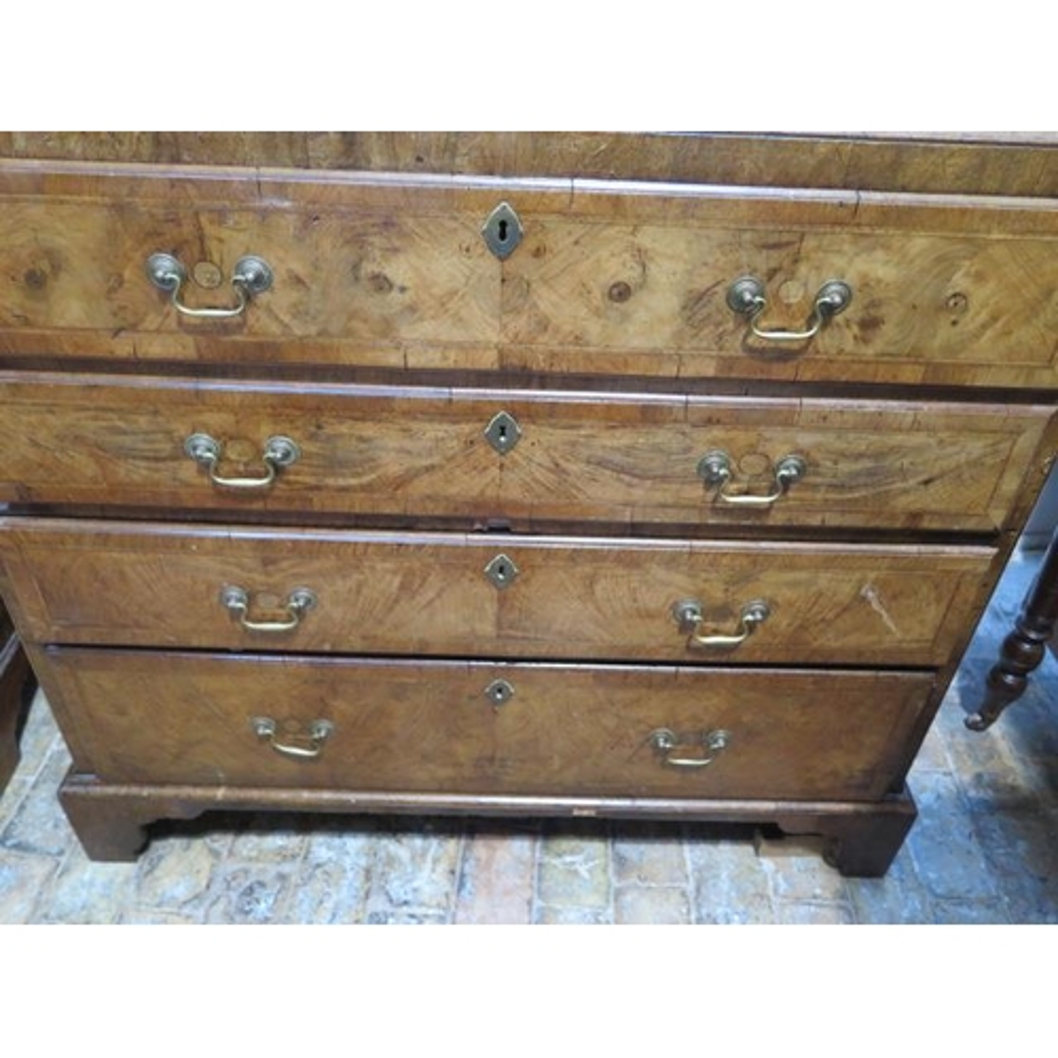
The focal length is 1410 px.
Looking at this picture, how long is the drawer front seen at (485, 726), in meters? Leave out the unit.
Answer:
0.92
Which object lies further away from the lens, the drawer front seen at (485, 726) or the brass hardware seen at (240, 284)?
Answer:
drawer front
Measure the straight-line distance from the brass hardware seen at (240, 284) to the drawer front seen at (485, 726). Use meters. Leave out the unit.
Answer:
0.58
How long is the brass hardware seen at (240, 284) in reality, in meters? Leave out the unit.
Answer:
0.10
